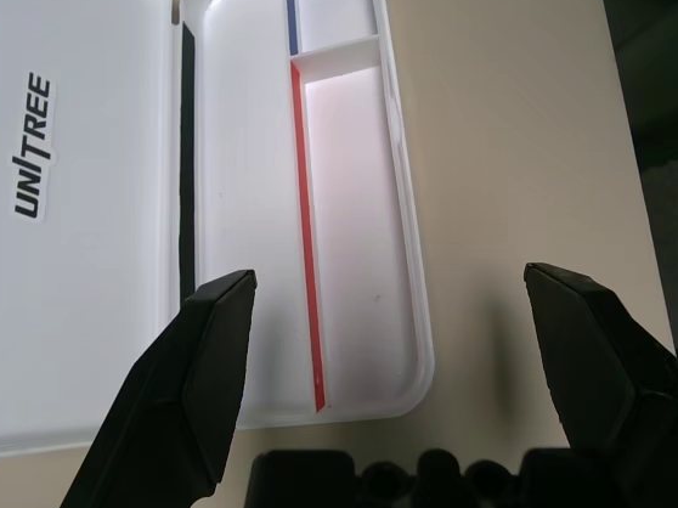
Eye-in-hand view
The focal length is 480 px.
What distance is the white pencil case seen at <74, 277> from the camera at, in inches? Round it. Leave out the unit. 6
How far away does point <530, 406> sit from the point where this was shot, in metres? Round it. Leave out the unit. 0.15
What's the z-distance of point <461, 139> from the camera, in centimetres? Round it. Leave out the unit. 18
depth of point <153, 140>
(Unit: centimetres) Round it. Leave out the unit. 19
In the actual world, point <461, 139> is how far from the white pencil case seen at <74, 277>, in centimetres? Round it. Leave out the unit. 15
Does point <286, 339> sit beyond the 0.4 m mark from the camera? No
